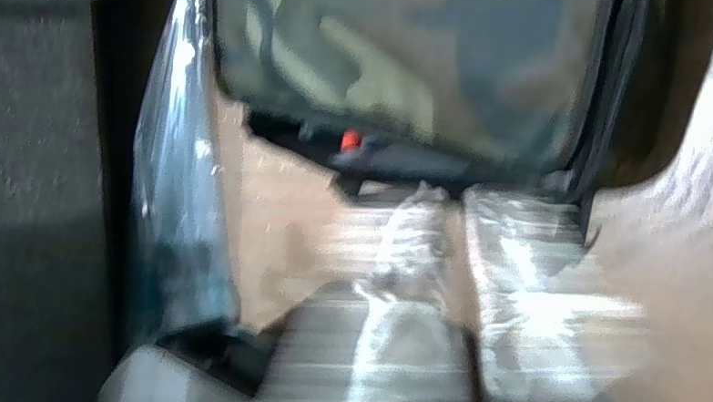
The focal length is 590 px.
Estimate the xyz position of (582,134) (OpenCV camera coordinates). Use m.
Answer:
(0.137, -0.040, 0.351)

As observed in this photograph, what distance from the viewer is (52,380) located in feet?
2.566

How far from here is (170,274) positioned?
840 millimetres

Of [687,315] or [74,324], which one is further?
[74,324]

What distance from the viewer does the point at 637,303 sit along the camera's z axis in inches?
20.01

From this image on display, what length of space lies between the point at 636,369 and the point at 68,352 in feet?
2.291

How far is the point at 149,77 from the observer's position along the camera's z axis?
2.689 feet

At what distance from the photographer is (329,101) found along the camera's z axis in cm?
45.7

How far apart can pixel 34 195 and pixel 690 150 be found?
69.4cm

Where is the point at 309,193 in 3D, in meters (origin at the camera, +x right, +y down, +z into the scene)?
(-0.056, -0.007, 0.722)

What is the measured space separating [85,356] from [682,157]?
765 mm

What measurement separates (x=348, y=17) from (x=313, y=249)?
367mm

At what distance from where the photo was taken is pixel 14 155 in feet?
2.251

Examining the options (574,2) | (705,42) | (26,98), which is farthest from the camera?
(26,98)

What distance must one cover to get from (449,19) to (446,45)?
0.052 ft

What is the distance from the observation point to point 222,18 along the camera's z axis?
50.6cm

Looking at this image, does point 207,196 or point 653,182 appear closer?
point 653,182

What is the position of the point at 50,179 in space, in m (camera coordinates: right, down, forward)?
(-0.359, -0.024, 0.726)

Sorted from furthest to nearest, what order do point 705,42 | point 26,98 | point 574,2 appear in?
point 26,98 → point 705,42 → point 574,2

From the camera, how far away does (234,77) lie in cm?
51.3

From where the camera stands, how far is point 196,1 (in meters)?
0.747

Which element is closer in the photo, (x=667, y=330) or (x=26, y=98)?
(x=667, y=330)

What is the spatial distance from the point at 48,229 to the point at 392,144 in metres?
0.503
